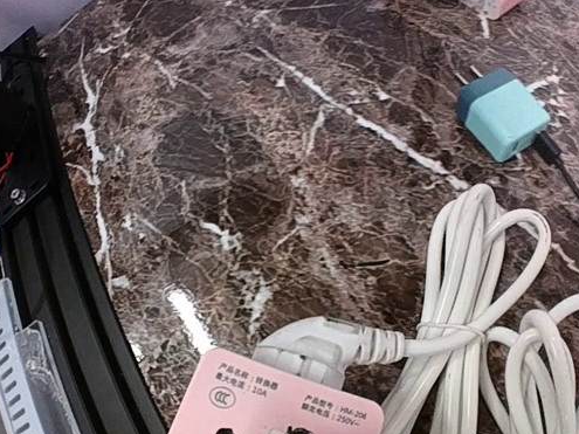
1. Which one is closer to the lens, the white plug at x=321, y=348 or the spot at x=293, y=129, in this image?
white plug at x=321, y=348
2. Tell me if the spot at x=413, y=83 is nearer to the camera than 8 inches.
No
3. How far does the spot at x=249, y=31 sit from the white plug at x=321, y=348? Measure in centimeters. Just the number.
26
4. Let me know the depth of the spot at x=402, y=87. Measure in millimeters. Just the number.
250
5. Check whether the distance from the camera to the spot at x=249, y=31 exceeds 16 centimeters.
Yes
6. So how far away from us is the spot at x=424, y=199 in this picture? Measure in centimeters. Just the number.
22
